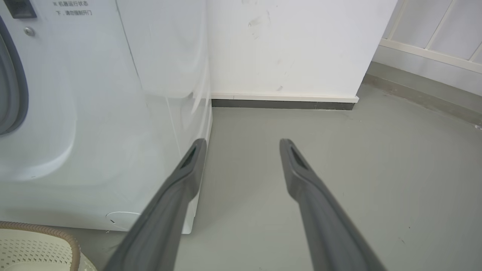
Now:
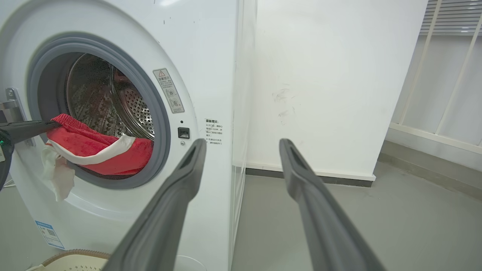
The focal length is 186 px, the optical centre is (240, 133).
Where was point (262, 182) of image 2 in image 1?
[233, 114]
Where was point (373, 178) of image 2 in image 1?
[356, 100]
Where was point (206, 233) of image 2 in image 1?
[141, 184]
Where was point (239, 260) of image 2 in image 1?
[207, 201]
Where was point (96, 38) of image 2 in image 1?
out of view
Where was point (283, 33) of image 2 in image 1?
out of view
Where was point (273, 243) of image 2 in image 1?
[246, 179]
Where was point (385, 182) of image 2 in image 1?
[367, 103]
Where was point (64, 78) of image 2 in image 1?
out of view
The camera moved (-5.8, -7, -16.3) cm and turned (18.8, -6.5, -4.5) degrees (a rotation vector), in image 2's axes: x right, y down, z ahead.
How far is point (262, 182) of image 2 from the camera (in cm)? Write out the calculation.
Same point in image 1: (233, 114)
Lens distortion: small
Corrected for the turn = (233, 114) rotated by (-18.8, 6.5, 4.5) degrees = (253, 176)
Parallax in x = 253 - 262 = -9 px, too small to triangulate
Depth by eye ≈ 102.4 cm
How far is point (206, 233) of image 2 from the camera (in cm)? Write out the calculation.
Same point in image 1: (141, 184)
Lens distortion: small
Corrected for the turn = (141, 184) rotated by (-18.8, 6.5, 4.5) degrees = (148, 245)
Parallax in x = 148 - 206 = -58 px
Pixels from centre = 148 - 240 = -92 px
Depth = (focal length * move right - pixels from centre * move ahead) / parallax = (186 * (-5.8) - (-92) * (-16.3)) / (-58) = (-1078.8 - 1499.6) / (-58) = -2578.4 / (-58) = 44.5 cm
